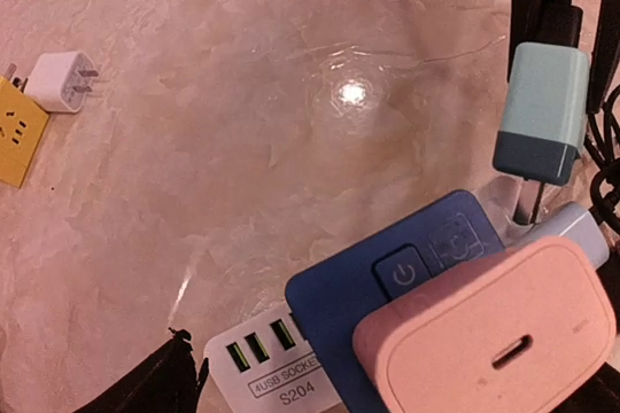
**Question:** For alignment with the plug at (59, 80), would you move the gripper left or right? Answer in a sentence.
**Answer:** I'm going with left.

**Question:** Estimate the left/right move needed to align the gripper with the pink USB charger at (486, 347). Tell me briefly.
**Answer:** Looks like 0.019 m to the right.

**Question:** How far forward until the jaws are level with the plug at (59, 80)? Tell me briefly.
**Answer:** 0.158 m forward.

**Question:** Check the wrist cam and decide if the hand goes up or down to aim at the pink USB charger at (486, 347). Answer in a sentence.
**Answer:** Move the hand up.

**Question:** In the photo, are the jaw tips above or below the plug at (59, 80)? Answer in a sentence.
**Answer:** The jaw tips appear below the plug at (59, 80) in the photo.

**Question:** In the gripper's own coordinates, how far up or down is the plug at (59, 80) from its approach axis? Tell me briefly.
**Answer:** Approximately 0.040 m up.

